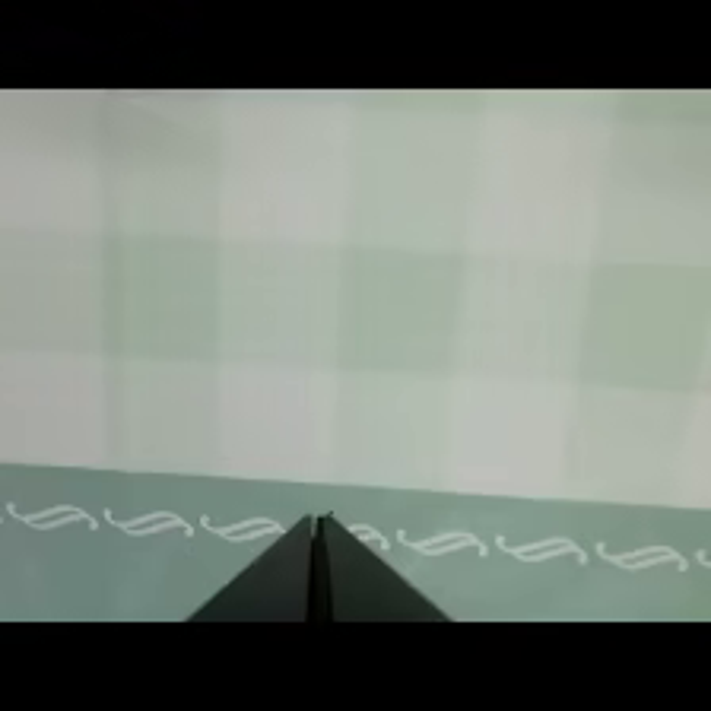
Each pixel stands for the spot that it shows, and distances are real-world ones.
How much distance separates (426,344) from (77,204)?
130mm

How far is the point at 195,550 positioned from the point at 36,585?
0.213 ft

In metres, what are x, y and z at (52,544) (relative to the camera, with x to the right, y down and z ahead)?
(-0.099, 0.058, 0.282)

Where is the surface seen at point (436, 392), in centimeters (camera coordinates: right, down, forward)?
(4.6, -0.1, 26.2)

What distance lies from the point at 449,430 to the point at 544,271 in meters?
0.07

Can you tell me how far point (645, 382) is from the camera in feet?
0.84

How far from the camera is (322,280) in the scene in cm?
25.3

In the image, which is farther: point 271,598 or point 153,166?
point 153,166

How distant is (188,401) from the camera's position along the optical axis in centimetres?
26.6

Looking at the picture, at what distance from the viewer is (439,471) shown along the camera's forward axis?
0.883ft

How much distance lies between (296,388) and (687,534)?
0.15 metres

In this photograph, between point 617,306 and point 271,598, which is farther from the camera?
point 617,306

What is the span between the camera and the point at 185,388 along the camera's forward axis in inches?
10.45

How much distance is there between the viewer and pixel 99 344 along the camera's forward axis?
26.2 centimetres

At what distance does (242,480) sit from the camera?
27.3 centimetres

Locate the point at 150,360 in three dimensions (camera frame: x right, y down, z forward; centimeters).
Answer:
(-5.7, -1.3, 26.3)

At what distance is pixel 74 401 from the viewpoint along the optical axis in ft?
0.88

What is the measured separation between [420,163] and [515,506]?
0.13m

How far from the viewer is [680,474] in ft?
0.87

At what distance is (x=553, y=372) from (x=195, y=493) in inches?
5.45

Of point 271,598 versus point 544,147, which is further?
point 544,147
